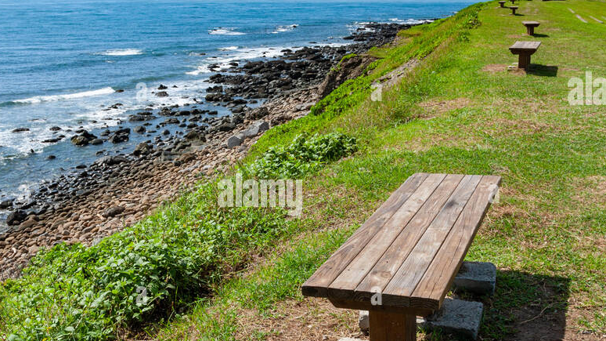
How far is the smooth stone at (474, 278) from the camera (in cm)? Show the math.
Endpoints: (453, 279), (496, 279)
Real size: about 37.1 cm
Apparent size = 496 - 453 = 43 px
Focal length: about 610 px
Depth = focal length * real size / apparent size = 610 * 37.1 / 43 = 526.3 cm
